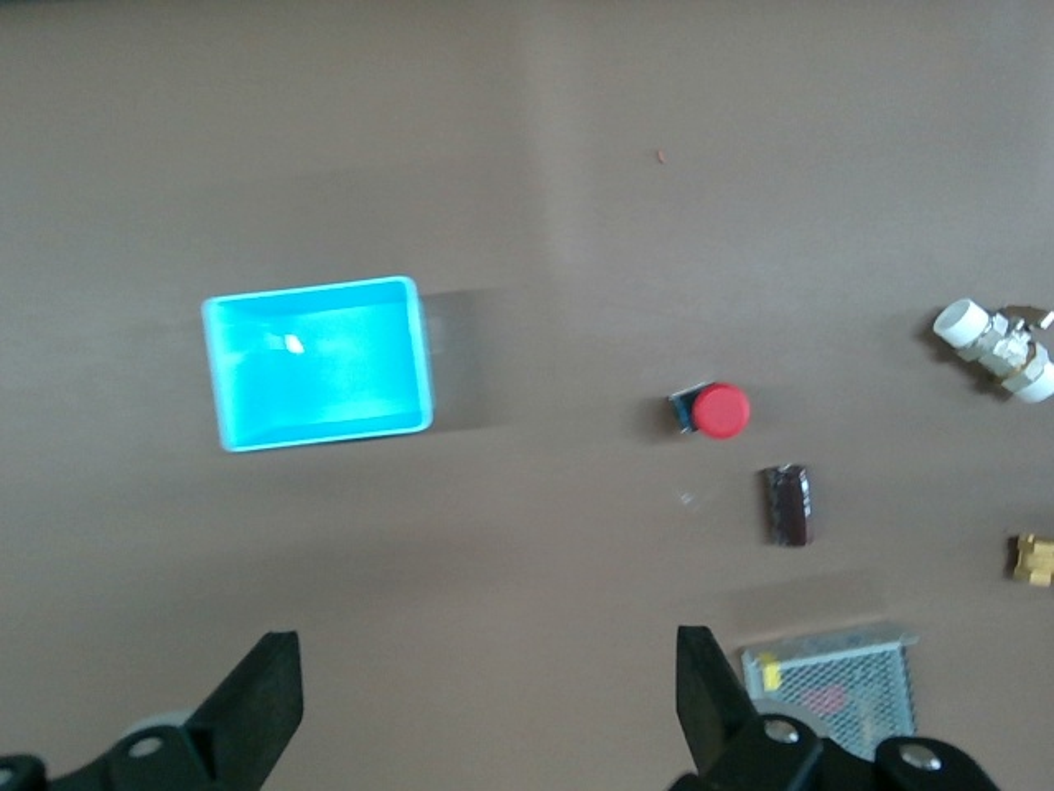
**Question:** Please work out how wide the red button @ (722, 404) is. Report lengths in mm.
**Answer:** 39

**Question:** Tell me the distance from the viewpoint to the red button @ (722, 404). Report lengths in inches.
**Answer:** 17.2

